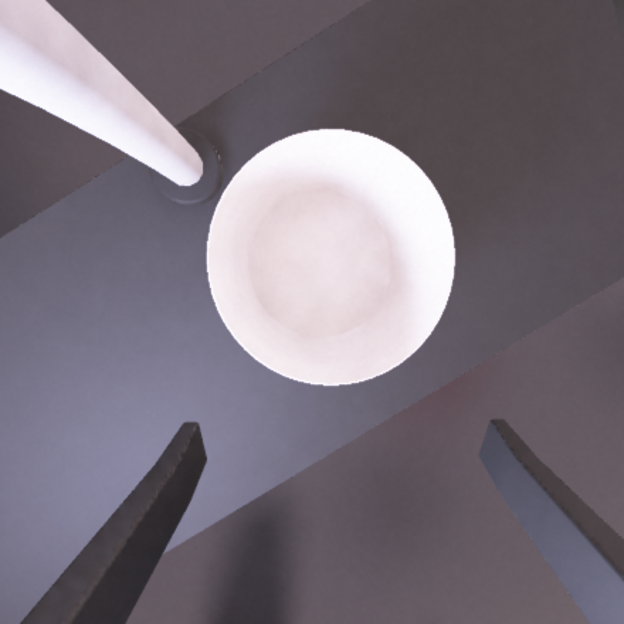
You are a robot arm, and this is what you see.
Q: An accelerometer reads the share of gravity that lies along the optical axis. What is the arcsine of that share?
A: 82 deg.
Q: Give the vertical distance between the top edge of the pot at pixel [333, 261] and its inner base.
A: 185 mm.
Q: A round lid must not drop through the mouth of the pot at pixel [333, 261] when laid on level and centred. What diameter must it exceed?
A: 219 mm.
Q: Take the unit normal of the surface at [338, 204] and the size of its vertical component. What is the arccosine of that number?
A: 0 deg.
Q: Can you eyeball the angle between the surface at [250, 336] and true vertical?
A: 1 deg.
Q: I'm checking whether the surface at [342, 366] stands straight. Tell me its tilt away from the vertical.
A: 1 deg.
